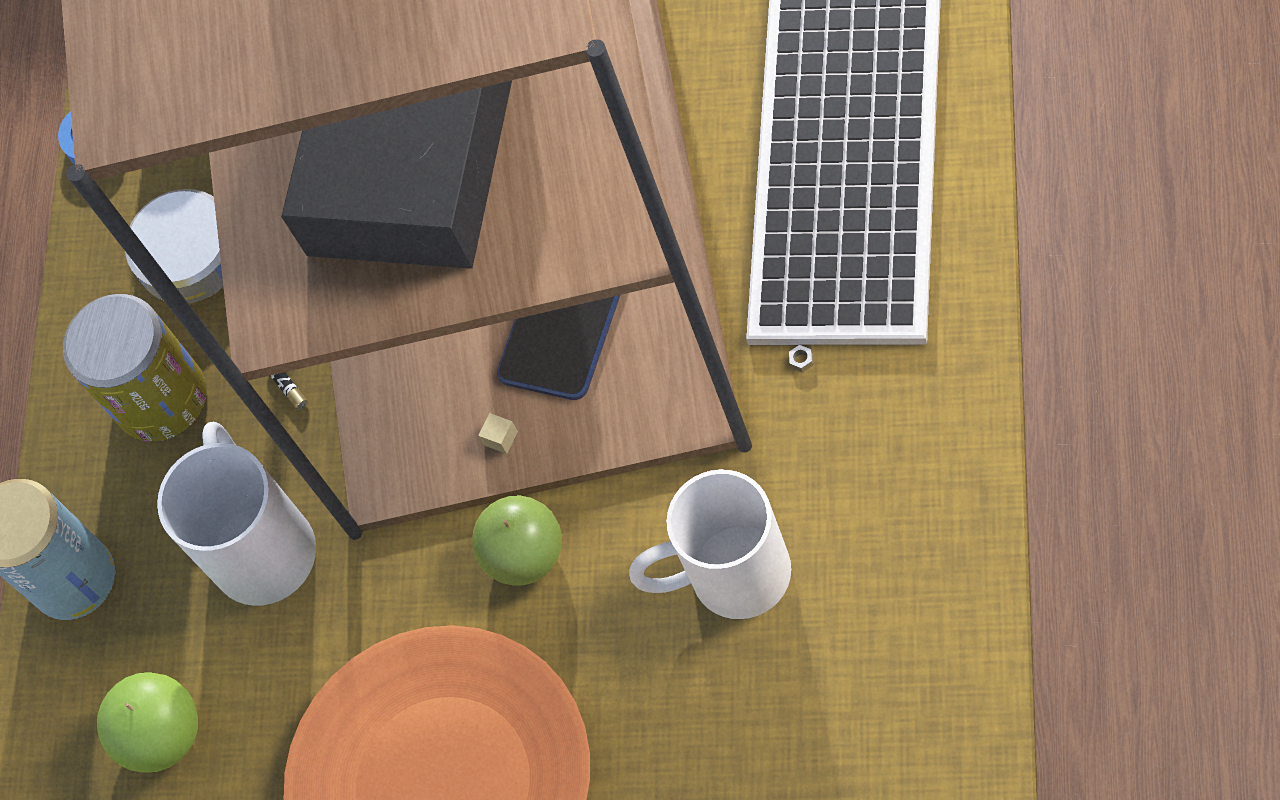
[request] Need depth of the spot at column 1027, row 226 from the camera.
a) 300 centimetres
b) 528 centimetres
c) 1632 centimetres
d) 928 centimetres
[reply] a
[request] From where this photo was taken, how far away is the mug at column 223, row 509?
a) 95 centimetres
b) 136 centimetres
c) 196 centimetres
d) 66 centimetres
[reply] c
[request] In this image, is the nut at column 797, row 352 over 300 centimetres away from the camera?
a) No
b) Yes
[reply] a
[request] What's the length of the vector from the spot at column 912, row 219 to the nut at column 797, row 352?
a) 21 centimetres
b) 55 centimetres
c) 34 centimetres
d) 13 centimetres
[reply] d
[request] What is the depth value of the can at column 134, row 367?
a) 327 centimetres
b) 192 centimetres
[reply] b
